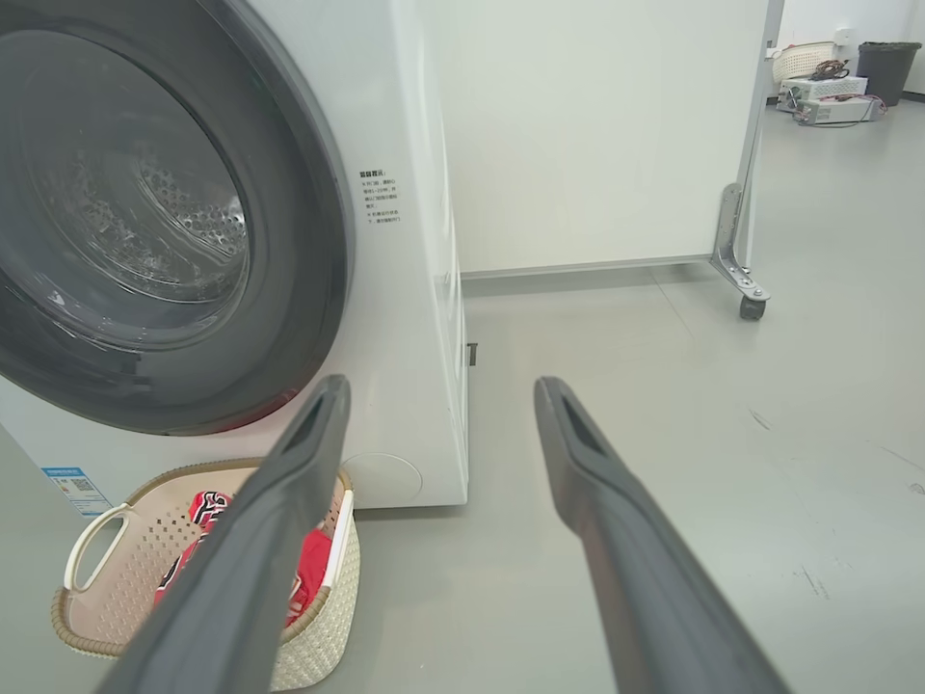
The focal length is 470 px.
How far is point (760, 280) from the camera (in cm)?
97.7
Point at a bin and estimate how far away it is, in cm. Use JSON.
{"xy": [886, 58], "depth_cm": 185.4}
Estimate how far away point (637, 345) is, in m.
0.860
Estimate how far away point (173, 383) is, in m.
0.481
